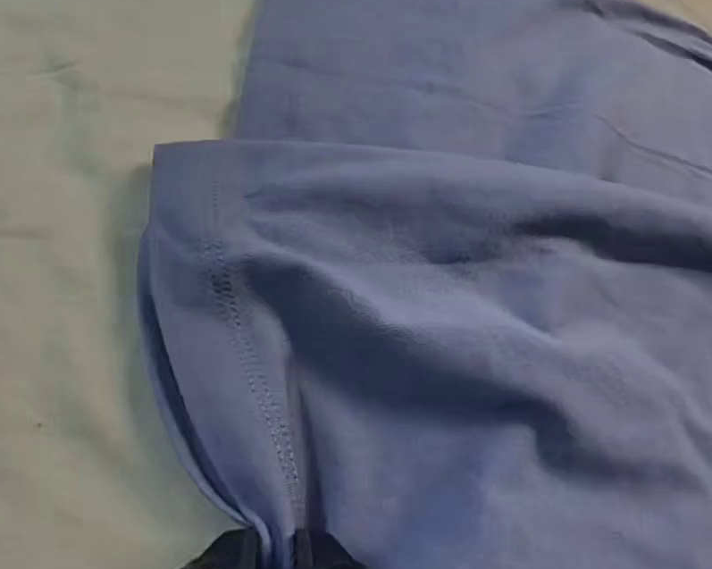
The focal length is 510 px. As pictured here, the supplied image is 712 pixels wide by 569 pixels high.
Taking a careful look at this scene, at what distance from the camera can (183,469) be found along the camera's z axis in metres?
0.110

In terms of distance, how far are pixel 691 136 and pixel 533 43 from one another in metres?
0.096

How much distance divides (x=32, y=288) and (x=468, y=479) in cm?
13.2

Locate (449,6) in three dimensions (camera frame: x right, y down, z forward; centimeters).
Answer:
(4.9, -13.5, 22.4)

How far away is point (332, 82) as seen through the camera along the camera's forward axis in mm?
183

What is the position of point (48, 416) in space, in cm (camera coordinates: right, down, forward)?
(-7.7, 3.3, 10.8)

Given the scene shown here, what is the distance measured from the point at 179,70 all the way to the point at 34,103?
2.27 inches

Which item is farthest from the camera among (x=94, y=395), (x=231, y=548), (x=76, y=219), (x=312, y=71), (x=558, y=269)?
(x=312, y=71)

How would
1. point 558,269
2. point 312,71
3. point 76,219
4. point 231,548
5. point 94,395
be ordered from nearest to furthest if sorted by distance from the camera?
point 231,548 < point 94,395 < point 76,219 < point 558,269 < point 312,71

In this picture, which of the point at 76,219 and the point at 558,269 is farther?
the point at 558,269

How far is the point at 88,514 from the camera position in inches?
3.91

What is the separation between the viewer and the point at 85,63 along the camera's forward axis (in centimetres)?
17.3

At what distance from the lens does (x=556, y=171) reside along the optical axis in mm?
170

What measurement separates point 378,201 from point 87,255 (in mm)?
87

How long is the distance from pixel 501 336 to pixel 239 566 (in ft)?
0.295

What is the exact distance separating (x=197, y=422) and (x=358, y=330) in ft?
0.154

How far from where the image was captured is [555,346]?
0.141 m

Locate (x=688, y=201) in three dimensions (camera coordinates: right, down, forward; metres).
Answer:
(0.152, -0.040, 0.200)

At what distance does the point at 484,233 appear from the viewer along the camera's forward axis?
0.513 feet

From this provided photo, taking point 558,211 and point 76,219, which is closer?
point 76,219

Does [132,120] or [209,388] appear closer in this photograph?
[209,388]

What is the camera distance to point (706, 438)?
0.146 m

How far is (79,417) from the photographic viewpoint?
0.361 feet
